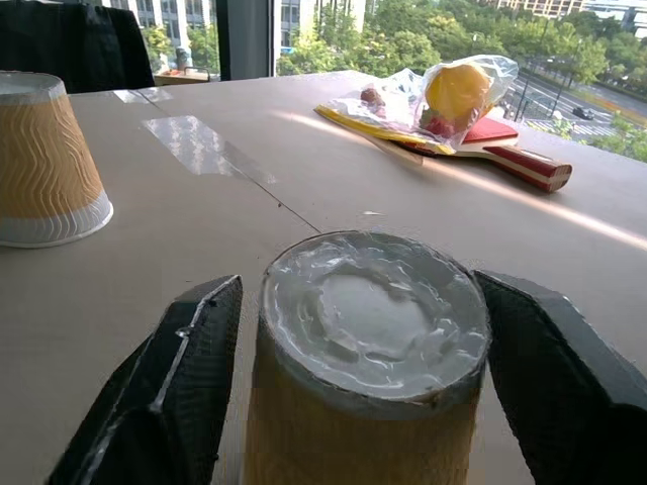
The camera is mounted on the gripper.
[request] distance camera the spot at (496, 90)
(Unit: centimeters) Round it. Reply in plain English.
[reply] About 48 centimetres from the camera.
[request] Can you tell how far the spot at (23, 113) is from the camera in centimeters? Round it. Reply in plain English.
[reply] Depth: 23 centimetres.
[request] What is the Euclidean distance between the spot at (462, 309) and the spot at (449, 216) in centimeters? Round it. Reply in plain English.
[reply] Estimated: 26 centimetres.
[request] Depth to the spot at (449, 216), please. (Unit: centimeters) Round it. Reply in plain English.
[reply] Depth: 33 centimetres.
